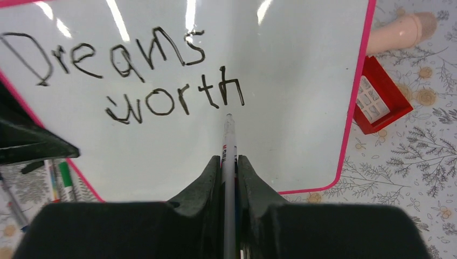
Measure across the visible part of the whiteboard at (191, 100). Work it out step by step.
Real span ≈ 34.9 cm
Edges: (18, 100), (350, 100)
Apparent span = 350 − 18 = 332 px
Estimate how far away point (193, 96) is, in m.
0.240
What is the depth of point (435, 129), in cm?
35.1
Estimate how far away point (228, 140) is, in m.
0.157
